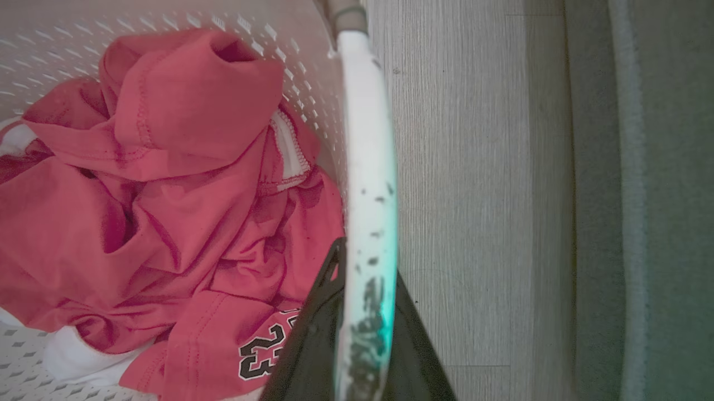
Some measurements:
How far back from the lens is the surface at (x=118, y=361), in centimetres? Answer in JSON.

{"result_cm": 16.2}

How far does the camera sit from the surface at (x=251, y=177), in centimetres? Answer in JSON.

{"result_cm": 15.3}

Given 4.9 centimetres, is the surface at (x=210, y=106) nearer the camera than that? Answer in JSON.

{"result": false}

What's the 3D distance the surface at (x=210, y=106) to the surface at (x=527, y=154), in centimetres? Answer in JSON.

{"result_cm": 23.8}

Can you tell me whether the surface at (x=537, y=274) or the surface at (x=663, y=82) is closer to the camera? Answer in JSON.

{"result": "surface at (x=663, y=82)"}

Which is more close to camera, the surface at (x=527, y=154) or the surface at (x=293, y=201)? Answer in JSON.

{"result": "surface at (x=293, y=201)"}

